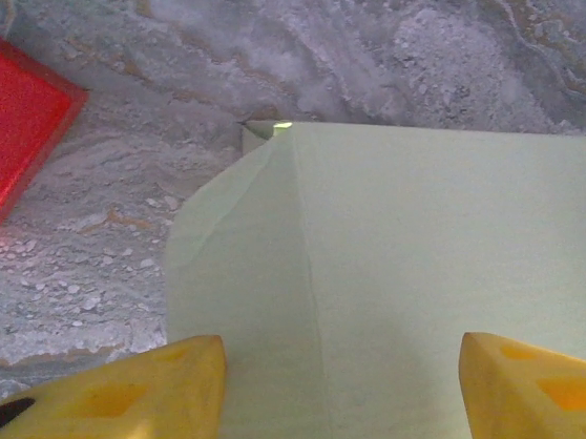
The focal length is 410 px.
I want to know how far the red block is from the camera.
Approximately 10 cm.
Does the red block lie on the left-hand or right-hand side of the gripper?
Left.
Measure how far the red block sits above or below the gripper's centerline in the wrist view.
Up by 5 cm.
